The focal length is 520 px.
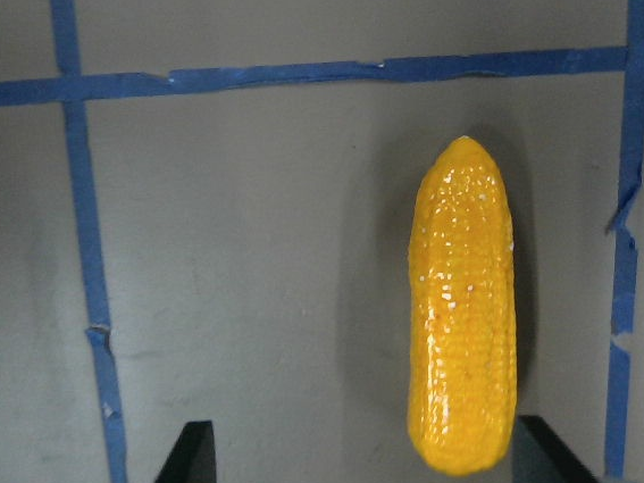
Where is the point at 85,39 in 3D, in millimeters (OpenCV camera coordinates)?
(-96, -82, 213)

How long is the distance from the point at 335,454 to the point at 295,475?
0.022 metres

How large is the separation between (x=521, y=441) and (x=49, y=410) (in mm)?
212

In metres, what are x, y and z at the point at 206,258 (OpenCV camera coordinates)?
(-0.051, 0.007, 0.231)

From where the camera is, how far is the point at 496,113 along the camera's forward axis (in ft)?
0.715

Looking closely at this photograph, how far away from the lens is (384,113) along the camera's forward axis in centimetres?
21.9

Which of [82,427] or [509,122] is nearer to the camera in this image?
[509,122]

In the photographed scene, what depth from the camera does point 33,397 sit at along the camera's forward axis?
245 millimetres

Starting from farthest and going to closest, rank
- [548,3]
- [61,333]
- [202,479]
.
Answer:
[61,333] → [548,3] → [202,479]

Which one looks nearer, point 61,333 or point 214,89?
point 214,89

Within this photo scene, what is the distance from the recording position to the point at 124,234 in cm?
23.0

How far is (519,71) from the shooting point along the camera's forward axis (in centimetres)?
21.5

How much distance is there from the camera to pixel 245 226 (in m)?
0.228

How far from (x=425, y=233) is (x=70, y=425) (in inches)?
7.39

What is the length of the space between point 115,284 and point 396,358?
0.131 m

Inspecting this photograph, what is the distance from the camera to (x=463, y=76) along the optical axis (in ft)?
0.706

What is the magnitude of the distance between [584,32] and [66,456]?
29.8 centimetres

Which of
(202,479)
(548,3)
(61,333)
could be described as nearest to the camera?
(202,479)

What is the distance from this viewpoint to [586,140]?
0.720 ft

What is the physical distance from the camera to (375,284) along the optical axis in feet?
0.765

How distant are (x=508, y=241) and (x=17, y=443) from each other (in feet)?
0.792

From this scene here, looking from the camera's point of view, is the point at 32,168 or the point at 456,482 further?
the point at 456,482

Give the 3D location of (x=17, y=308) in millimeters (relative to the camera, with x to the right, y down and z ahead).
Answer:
(-137, 30, 237)
